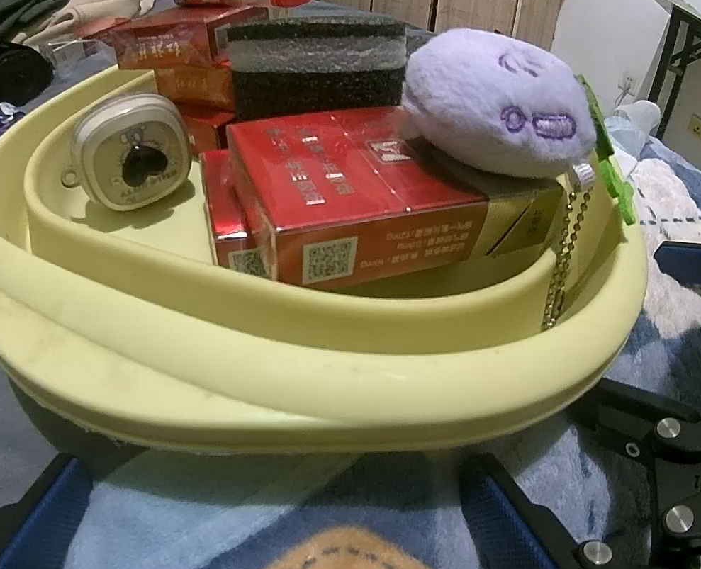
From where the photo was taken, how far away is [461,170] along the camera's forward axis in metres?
0.11

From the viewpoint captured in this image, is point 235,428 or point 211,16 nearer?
point 235,428

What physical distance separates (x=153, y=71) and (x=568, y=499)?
21.0 cm

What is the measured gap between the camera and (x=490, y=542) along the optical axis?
8.0cm

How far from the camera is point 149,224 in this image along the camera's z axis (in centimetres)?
13.7

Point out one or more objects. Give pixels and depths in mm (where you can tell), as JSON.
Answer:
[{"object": "small square beige gadget", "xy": [130, 156], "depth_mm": 122}, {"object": "pale yellow basin", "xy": [250, 379], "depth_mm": 60}, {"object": "purple plush keychain", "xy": [498, 110]}, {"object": "black foam block", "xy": [317, 64], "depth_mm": 120}]

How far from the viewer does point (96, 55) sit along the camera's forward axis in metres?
0.29

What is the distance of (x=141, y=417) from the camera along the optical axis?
0.186ft

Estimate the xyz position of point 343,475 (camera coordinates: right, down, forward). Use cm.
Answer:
(-0.1, 4.3, 9.2)

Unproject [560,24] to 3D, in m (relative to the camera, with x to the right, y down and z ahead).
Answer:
(0.965, -1.148, 1.512)

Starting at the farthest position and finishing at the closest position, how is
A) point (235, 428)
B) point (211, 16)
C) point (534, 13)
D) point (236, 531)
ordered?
point (534, 13) > point (211, 16) > point (236, 531) > point (235, 428)

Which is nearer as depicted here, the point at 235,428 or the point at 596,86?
the point at 235,428

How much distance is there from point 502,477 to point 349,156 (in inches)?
3.39

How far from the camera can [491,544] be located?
0.262 feet

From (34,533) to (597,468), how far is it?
139mm

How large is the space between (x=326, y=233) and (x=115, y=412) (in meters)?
0.06

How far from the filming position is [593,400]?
104mm

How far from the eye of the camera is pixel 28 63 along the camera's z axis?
22.3cm
